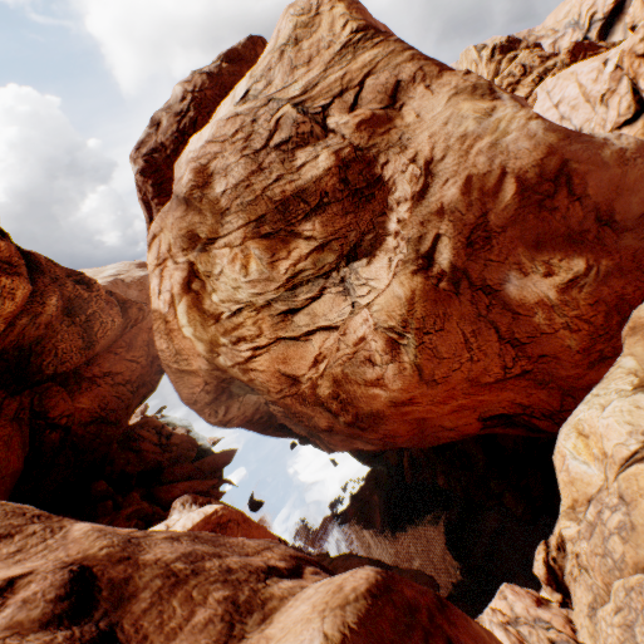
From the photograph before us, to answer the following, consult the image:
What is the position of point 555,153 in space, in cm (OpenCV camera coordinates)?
(920, -669, 1569)

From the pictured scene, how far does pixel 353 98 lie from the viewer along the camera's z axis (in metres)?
20.9

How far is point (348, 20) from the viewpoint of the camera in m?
22.9

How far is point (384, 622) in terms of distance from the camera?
3.48 meters

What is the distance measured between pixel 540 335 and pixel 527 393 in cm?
250

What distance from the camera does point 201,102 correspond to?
41.4 metres

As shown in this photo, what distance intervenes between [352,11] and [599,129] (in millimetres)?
29532

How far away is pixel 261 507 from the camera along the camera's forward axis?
39.5m

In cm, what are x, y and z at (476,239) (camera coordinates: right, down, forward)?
(654, -358, 1705)

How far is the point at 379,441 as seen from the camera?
803 inches

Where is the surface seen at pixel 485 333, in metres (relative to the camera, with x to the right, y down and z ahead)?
(6.76, 0.40, 16.95)

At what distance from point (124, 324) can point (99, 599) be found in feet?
125

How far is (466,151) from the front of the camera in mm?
16859

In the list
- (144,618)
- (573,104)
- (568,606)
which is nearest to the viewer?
(144,618)

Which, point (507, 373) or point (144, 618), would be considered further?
point (507, 373)

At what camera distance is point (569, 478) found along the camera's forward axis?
43.4 ft

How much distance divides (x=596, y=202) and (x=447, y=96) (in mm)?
8387

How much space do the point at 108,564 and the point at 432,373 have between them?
14.5 meters

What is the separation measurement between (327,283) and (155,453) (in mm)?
38338

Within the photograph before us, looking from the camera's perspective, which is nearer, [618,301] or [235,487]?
[618,301]

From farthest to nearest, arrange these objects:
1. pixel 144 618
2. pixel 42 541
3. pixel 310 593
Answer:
1. pixel 42 541
2. pixel 310 593
3. pixel 144 618

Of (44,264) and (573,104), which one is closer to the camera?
(44,264)

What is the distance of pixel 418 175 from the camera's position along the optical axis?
17.7 meters
